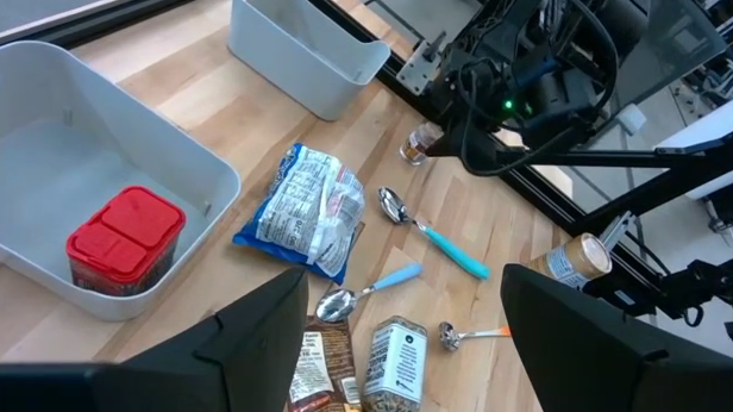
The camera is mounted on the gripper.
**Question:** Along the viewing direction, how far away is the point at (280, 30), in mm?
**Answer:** About 467 mm from the camera.

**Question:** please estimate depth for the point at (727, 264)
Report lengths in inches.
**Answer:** The depth is 25.7 in.

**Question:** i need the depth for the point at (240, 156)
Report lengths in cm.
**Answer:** The camera is 43.8 cm from the point at (240, 156).

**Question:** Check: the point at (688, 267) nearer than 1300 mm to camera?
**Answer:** Yes.

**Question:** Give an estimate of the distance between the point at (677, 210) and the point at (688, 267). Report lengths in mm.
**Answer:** Best guess: 3572 mm.

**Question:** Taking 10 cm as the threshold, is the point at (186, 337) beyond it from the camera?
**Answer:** No.

